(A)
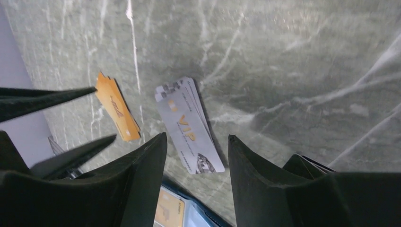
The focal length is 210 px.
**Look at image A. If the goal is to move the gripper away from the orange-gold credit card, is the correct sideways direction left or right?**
right

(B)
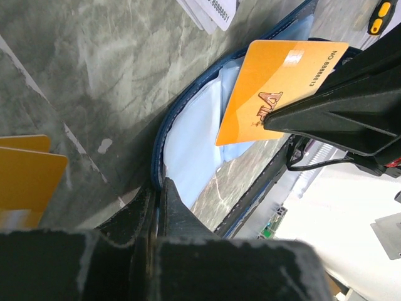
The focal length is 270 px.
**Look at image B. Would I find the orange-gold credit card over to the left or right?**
right

